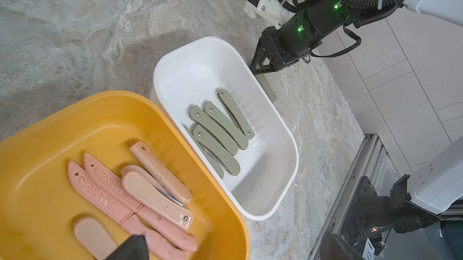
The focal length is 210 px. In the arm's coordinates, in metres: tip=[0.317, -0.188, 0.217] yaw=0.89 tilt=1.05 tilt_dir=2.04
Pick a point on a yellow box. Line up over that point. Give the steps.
Yellow box: pixel (21, 207)
Spot straight below the gripper: (137, 231)
Error right in the picture ≈ -0.105 m
Error up in the picture ≈ 0.020 m
Picture right, in the arm's axes = (cos(yaw), sin(yaw)) = (cos(0.89), sin(0.89)) = (0.629, 0.777)
Picture up, in the arm's axes = (-sin(yaw), cos(yaw)) = (-0.777, 0.629)
Move = error right × picture right + error up × picture up = -0.105 × (0.629, 0.777) + 0.020 × (-0.777, 0.629) = (-0.082, -0.069) m
New position = tip + move = (0.317, -0.188) + (-0.082, -0.069) = (0.235, -0.257) m
Length of the move = √((-0.082)² + (-0.069)²) = 0.107 m
Already lined up (within 0.02 m)? 0.107 ≥ 0.02, so no
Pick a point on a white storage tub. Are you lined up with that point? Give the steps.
White storage tub: pixel (204, 67)
Spot straight below the gripper: (137, 231)
Error right in the picture ≈ 0.063 m
Error up in the picture ≈ 0.237 m
Picture right, in the arm's axes = (cos(yaw), sin(yaw)) = (cos(0.89), sin(0.89)) = (0.629, 0.777)
Picture up, in the arm's axes = (-sin(yaw), cos(yaw)) = (-0.777, 0.629)
Move = error right × picture right + error up × picture up = 0.063 × (0.629, 0.777) + 0.237 × (-0.777, 0.629) = (-0.145, 0.198) m
New position = tip + move = (0.317, -0.188) + (-0.145, 0.198) = (0.172, 0.010) m
Length of the move = √((-0.145)² + 0.198²) = 0.245 m
Lined up (within 0.02 m)? 0.245 ≥ 0.02, so no
